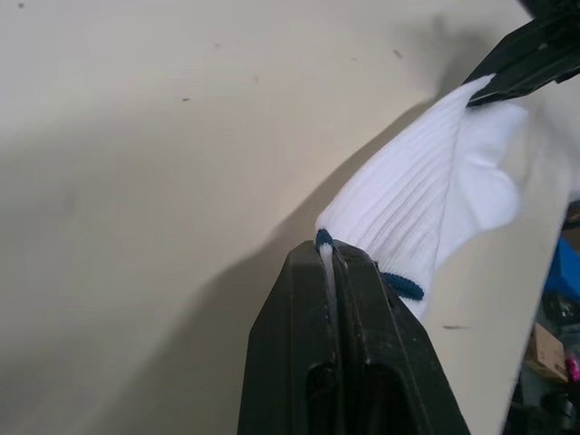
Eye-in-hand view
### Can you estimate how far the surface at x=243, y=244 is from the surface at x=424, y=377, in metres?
~0.059 m

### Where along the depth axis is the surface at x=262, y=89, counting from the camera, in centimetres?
~12.9 cm

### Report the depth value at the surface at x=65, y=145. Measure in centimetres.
~8.6 cm

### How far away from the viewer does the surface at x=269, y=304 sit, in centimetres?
~7.2 cm

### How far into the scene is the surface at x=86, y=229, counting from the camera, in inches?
~3.2 in

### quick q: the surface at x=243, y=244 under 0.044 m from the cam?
no

